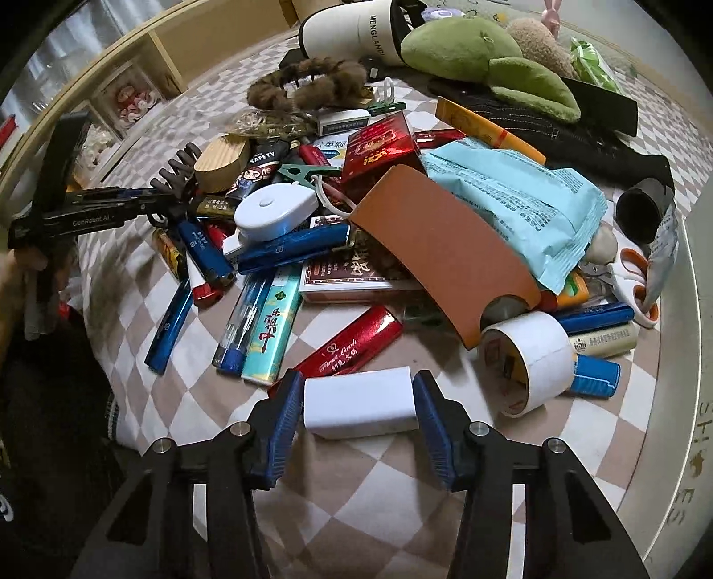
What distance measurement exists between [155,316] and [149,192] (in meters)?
0.12

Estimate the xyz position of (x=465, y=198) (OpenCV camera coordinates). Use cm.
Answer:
(6.0, -6.2, 14.0)

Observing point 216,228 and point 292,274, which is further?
point 216,228

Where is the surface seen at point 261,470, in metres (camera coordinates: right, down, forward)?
(-0.027, 0.044, 0.062)

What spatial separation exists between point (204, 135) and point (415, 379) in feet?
1.49

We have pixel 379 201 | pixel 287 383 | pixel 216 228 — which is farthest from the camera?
pixel 216 228

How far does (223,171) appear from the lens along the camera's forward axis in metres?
0.19

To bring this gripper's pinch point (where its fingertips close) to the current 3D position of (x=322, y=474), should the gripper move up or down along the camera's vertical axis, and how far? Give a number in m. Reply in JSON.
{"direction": "down", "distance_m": 0.047}

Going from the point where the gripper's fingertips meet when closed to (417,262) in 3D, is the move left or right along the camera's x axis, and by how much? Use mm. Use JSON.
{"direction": "right", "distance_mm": 25}

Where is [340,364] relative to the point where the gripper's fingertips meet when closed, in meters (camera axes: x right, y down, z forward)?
(-0.011, -0.007, 0.010)

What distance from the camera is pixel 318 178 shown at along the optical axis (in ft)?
0.60

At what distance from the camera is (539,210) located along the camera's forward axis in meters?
0.12

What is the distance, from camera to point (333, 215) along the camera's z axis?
17.6 centimetres

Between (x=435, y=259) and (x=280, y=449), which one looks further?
(x=435, y=259)

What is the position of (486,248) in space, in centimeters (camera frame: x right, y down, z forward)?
(5.6, -2.6, 11.0)

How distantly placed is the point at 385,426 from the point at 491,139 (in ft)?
0.71

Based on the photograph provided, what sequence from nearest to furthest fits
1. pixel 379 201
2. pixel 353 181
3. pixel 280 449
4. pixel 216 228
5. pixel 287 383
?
1. pixel 280 449
2. pixel 287 383
3. pixel 379 201
4. pixel 353 181
5. pixel 216 228

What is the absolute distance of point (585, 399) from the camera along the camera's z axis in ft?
0.35

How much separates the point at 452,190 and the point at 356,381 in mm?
121

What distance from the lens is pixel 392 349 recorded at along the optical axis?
5.75 inches

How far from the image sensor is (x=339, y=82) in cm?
20.7

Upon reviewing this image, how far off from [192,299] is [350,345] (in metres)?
0.13

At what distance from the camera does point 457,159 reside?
0.16 m

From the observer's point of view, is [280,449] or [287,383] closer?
[280,449]

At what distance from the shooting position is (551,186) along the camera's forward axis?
0.12m

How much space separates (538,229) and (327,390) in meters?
0.13

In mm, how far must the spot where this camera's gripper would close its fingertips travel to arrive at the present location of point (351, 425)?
26
